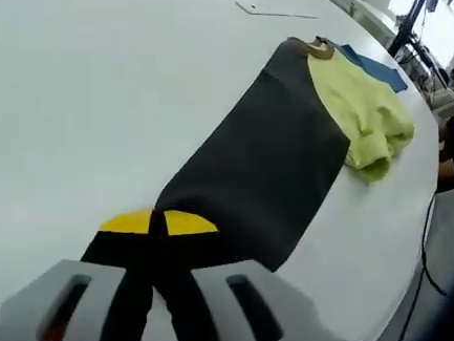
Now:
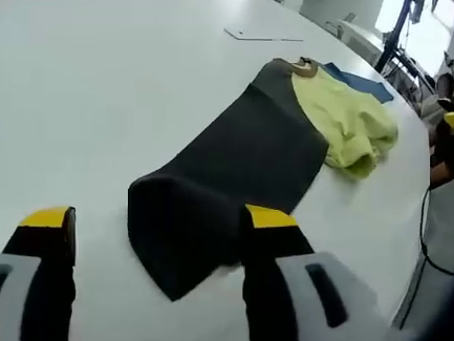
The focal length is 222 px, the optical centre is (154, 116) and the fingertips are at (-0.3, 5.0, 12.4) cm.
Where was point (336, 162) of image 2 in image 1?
[351, 161]
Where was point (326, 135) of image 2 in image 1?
[344, 129]
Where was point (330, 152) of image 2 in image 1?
[349, 150]
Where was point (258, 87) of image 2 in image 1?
[272, 73]
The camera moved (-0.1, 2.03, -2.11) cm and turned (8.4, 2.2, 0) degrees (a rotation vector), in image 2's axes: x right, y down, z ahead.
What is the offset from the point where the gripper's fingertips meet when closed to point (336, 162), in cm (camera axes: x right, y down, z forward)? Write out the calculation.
In image 1: (351, 161)
Lens distortion: noticeable, but triangulation still works here
Corrected for the turn = (351, 161) rotated by (-8.4, -2.2, 0) degrees = (344, 194)
Shift in y = 194 - 162 = 32 px
Pixels from centre = 194 - 116 = 78 px
Depth = (focal length × move down - pixels from centre × move ahead) / shift = (222 × 2.03 - 78 × (-2.11)) / 32 = (450.66 - (-164.58)) / 32 = 615.24 / 32 = 19.2 cm
Right of the camera ≈ 21.4 cm
Down from the camera ≈ 5.4 cm
From the fingertips = (right, down, depth) - fingertips = (21.4, 5.4, 19.2) - (-0.3, 5.0, 12.4) = (21.7, 0.4, 6.8) cm
Between the fingers? no
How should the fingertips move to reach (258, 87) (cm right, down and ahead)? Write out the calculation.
In image 1: (272, 73)
Lens distortion: too large to triangulate
Estimated depth ≈ 28.9 cm
Right of the camera ≈ 14.7 cm
Down from the camera ≈ -4.1 cm
From the fingertips = (right, down, depth) - fingertips = (14.7, -4.1, 28.9) - (-0.3, 5.0, 12.4) = (15.0, -9.1, 16.5) cm
Between the fingers? no
